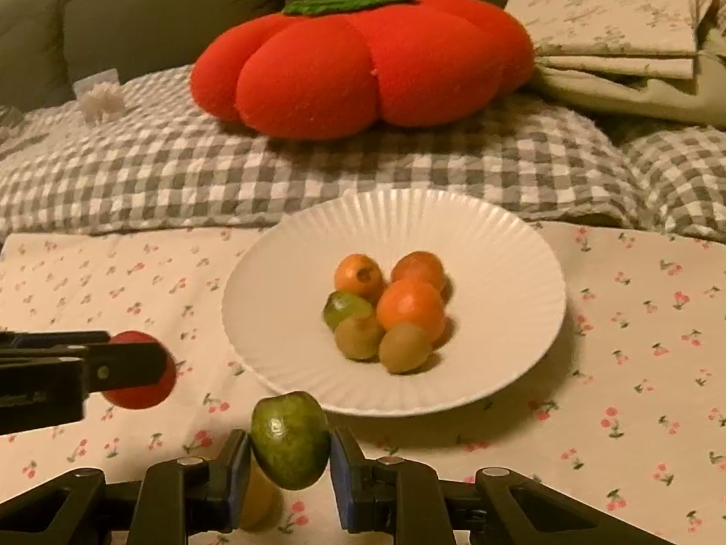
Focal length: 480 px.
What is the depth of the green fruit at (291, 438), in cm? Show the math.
Real size ≈ 2.8 cm
Edge pixels: (282, 395), (302, 489)
Size in the image = √((302 − 282)² + (489 − 395)²) = 96 px
Distance = focal length × real size ÷ size in the image = 480 × 2.8 ÷ 96 = 14.0 cm
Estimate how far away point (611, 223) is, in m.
0.31
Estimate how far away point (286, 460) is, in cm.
13.0
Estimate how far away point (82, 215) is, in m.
0.49
